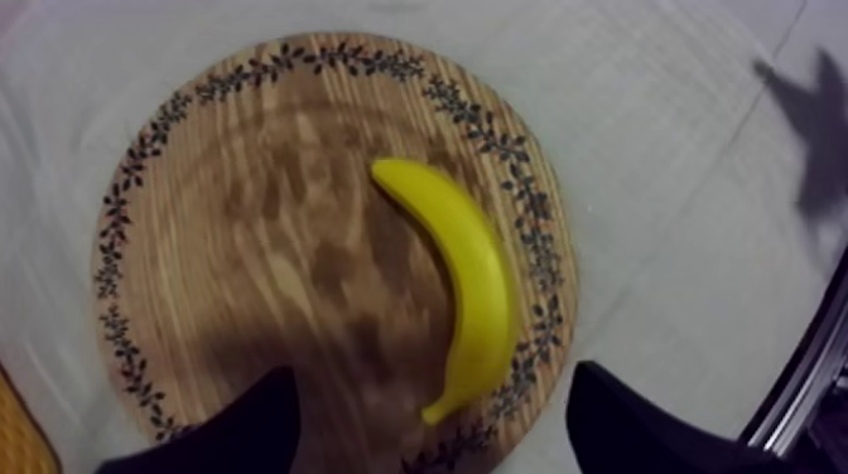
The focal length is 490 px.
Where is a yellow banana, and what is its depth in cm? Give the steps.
Pixel: (419, 187)
Edge pixels: (430, 166), (478, 396)
Size in the image = √((478 - 430)² + (396 - 166)²) = 235 px
Real size ≈ 14.1 cm
Distance from the camera = focal length × real size / size in the image = 490 × 14.1 / 235 = 29.4 cm
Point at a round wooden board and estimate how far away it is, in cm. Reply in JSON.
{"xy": [269, 269], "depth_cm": 30.3}
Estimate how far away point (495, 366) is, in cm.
27.3
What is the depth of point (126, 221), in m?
0.31
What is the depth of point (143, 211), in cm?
30.8
